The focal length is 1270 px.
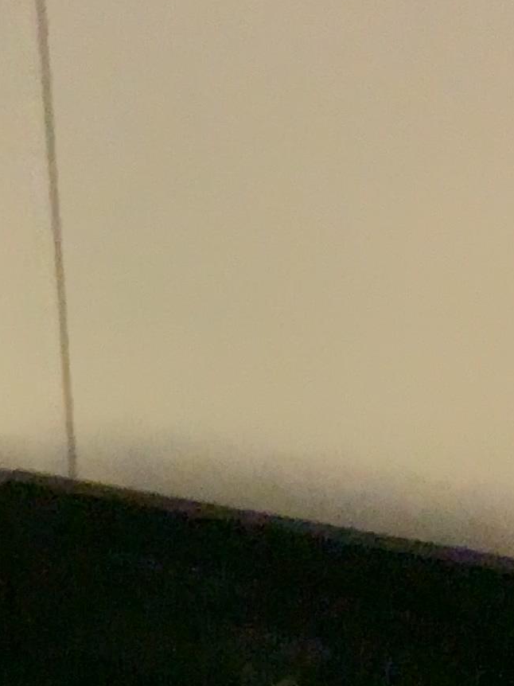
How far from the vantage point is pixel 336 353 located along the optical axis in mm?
1143

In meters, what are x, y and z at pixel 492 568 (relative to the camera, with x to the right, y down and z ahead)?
(0.21, 0.20, 1.13)

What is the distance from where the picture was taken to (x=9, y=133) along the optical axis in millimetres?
1171

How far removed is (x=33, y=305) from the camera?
1.23m

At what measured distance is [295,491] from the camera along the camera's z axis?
1.21 meters

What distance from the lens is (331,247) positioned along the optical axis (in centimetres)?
111

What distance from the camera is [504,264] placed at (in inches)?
41.7

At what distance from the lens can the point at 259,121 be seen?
109cm

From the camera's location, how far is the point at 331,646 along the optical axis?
1123 millimetres

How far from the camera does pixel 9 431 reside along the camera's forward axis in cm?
130
